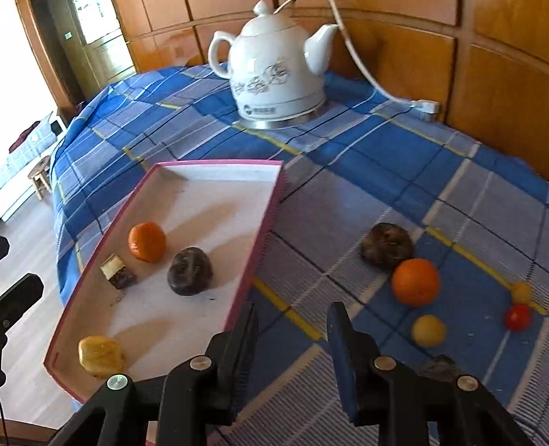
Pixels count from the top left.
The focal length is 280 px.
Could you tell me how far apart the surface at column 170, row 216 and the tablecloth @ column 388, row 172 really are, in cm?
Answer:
Looks like 26.7 centimetres.
